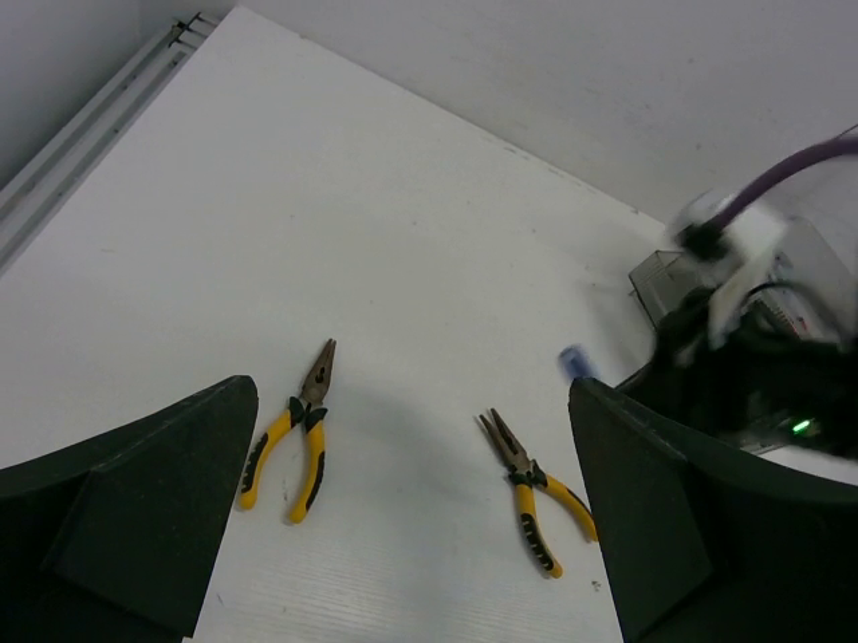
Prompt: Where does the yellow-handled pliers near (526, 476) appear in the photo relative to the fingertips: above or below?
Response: below

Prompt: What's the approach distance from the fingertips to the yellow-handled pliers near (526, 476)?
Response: 12.2cm

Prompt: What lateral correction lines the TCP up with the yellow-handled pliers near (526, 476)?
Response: right by 9.4cm

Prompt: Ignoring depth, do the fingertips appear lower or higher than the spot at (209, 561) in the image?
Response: higher

